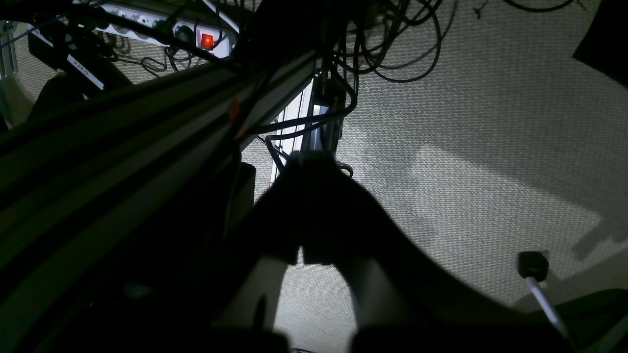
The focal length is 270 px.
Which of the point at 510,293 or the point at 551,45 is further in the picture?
the point at 510,293

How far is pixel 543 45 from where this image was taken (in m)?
0.472

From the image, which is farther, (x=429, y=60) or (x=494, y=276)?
(x=494, y=276)

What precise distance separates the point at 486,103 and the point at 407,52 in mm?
190

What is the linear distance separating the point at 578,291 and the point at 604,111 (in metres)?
0.541

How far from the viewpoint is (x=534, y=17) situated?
1.492 feet

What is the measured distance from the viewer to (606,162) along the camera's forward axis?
548 millimetres

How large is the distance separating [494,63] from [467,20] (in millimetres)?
94

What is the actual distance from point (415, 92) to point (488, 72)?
0.134 meters

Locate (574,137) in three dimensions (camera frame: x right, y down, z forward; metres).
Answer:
(0.525, -0.080, 0.537)

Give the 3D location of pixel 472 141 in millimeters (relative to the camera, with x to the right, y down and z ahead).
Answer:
(343, -76, 585)

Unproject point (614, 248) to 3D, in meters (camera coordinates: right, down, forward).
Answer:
(0.740, 0.176, 0.648)

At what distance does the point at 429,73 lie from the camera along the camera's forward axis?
53.3 centimetres

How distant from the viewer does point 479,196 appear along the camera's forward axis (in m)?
0.651

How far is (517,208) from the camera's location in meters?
0.645

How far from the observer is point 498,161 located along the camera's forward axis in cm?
59.5

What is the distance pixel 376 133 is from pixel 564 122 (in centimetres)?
36.6

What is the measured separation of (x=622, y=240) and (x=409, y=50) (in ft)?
2.282

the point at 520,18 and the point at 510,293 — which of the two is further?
the point at 510,293

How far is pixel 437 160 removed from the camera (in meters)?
0.622

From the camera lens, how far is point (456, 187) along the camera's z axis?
2.125 ft
